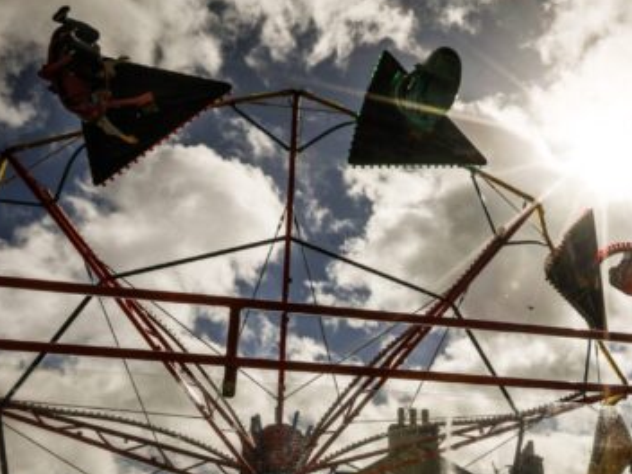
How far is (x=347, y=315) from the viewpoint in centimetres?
373

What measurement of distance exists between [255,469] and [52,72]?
21.9ft

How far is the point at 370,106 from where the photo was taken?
909 cm

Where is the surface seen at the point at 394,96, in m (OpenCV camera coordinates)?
(1.17, -1.92, 8.93)

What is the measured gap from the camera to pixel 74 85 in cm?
907

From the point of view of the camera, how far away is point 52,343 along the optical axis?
133 inches

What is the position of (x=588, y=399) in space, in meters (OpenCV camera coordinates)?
(2.79, 1.65, 5.71)

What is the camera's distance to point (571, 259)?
989 cm

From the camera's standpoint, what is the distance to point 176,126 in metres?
9.87

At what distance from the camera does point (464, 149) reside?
929cm

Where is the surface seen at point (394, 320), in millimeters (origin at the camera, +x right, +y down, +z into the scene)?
(477, 499, 3641)

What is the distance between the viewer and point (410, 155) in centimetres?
925

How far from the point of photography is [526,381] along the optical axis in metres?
3.61
